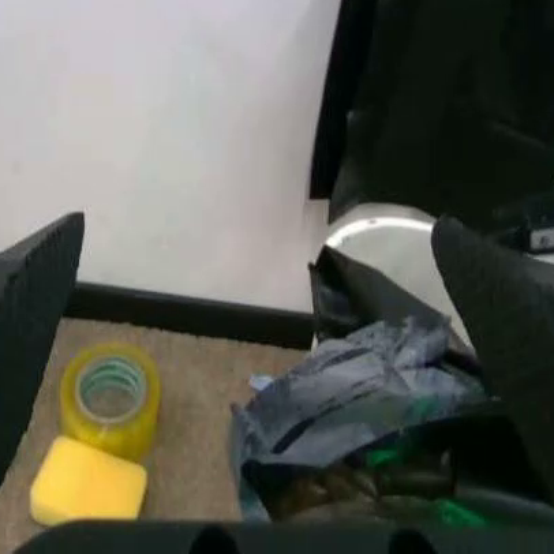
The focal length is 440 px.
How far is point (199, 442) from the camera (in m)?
0.572
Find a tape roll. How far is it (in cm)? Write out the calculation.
Position in the image: (108, 389)
Edges: (60, 391), (157, 407)
Apparent span = √((157 − 60)² + (407 − 391)²) = 98 px
Real span ≈ 11.9 cm
Depth = focal length × real span ÷ apparent span = 440 × 11.9 ÷ 98 = 53.4 cm
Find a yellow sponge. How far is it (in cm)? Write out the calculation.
Position in the image: (81, 482)
Edges: (36, 474), (139, 508)
Apparent span = √((139 − 36)² + (508 − 474)²) = 108 px
Real span ≈ 11.4 cm
Depth = focal length × real span ÷ apparent span = 440 × 11.4 ÷ 108 = 46.4 cm
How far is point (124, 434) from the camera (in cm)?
51.6
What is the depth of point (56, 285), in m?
0.104
